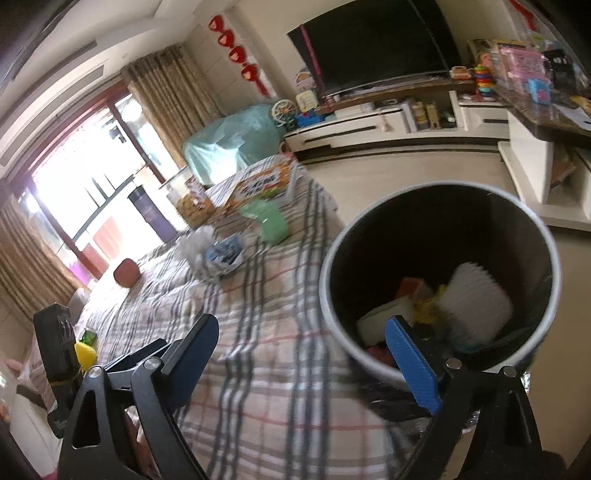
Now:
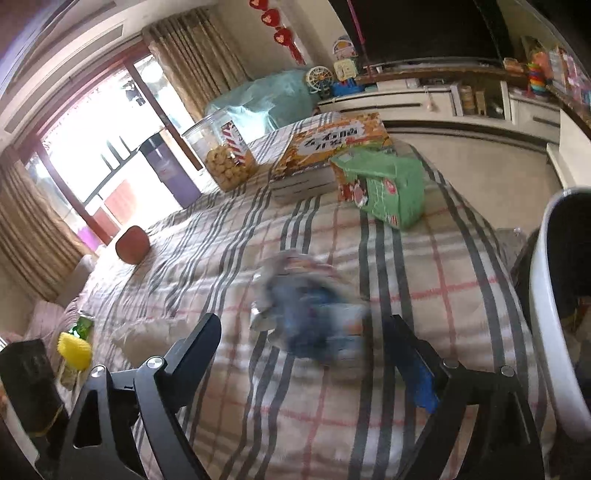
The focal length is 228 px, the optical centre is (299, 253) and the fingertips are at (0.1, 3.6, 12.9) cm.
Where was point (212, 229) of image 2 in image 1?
[183, 256]
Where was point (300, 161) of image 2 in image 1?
[235, 206]
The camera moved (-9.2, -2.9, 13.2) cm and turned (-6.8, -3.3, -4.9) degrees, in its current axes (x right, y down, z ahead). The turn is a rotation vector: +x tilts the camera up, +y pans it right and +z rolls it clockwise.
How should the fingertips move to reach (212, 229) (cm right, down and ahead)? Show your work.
Same point in image 1: (183, 256)
Lens distortion: too large to triangulate
Depth by eye: about 32.3 cm
Right of the camera: about -13.1 cm
Down from the camera: about -3.6 cm
Offset = (right, down, depth) - fingertips = (-13.1, -3.6, 32.3) - (0.1, 3.6, 12.9) = (-13.2, -7.2, 19.4) cm
Between the fingers? no
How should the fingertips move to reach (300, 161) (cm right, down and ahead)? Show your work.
Same point in image 1: (235, 206)
Lens distortion: too large to triangulate
Depth by eye: about 28.0 cm
Right of the camera: about 0.1 cm
Down from the camera: about -12.0 cm
Offset = (right, down, depth) - fingertips = (0.1, -12.0, 28.0) - (0.1, 3.6, 12.9) = (0.0, -15.6, 15.1) cm
Between the fingers? no
